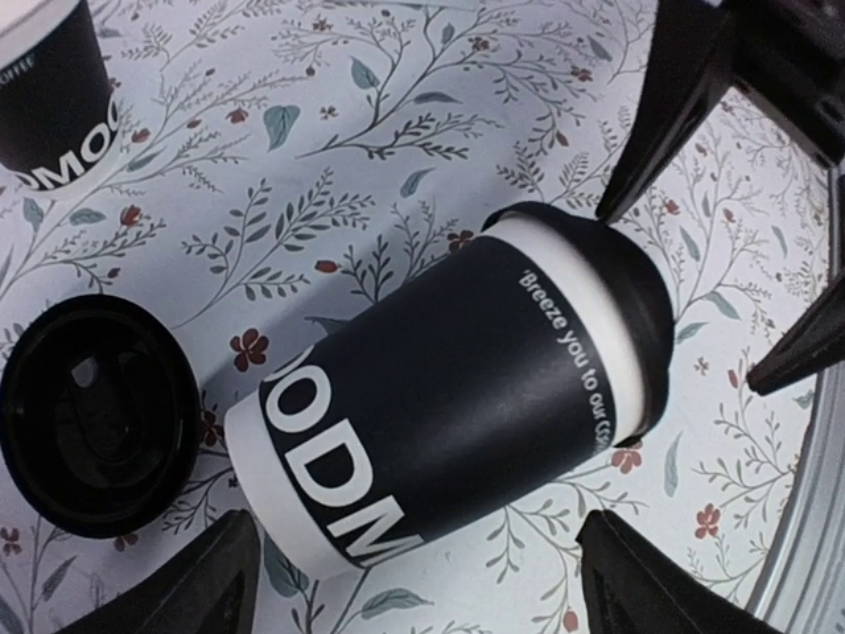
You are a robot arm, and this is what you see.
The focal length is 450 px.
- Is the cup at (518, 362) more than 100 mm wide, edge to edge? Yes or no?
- No.
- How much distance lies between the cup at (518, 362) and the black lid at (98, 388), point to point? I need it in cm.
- Around 15.8 cm.
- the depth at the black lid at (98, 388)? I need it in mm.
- Estimated at 146 mm.
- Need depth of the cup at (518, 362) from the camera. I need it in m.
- The cup at (518, 362) sits about 0.103 m away.
